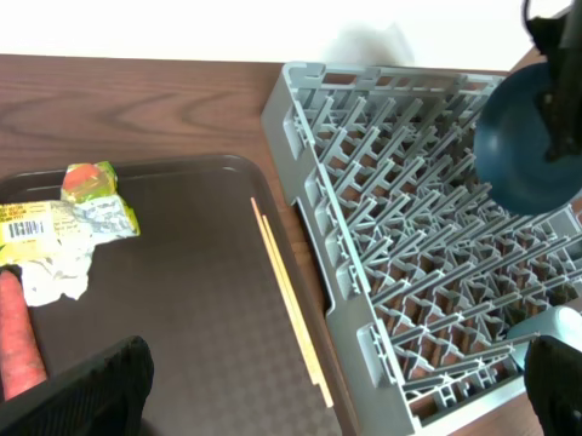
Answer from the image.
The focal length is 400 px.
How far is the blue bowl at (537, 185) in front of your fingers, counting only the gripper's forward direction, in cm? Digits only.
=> 33.9
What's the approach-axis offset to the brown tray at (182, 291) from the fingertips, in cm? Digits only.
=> 27.7
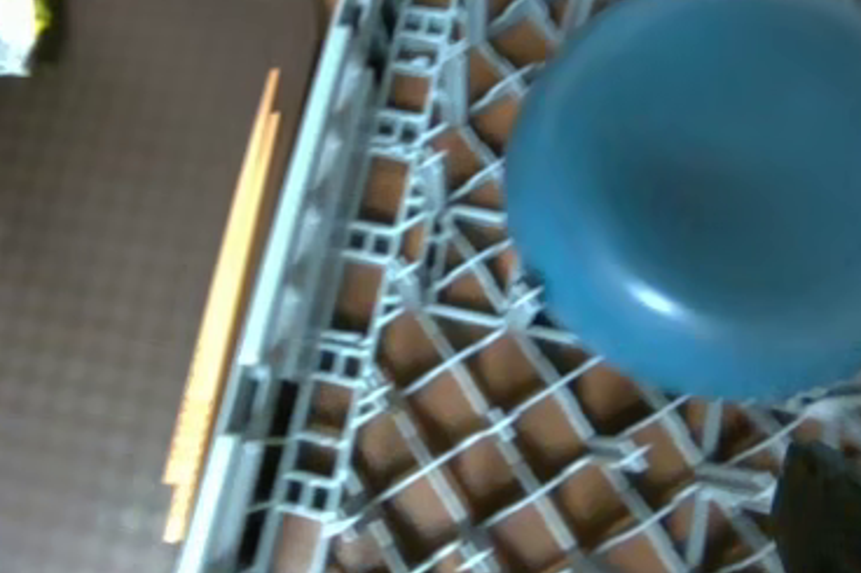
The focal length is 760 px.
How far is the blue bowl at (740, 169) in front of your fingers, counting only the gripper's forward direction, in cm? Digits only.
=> 21.6
